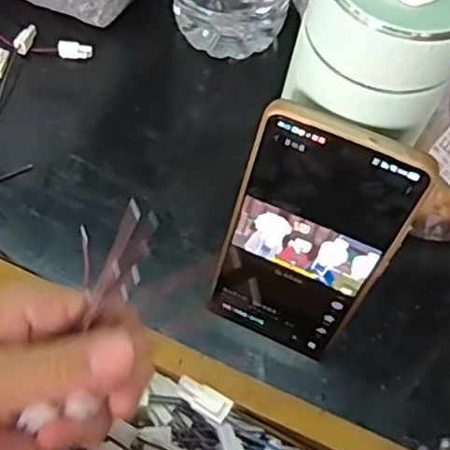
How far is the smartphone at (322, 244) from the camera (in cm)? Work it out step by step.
Opposite edges: (360, 126), (266, 337)
Real size parallel to the image plane ≈ 12.2 cm
Size in the image = √((360 − 266)² + (337 − 126)²) = 231 px
Focal length ≈ 620 px
Distance from the camera = focal length × real size / size in the image = 620 × 12.2 / 231 = 32.7 cm
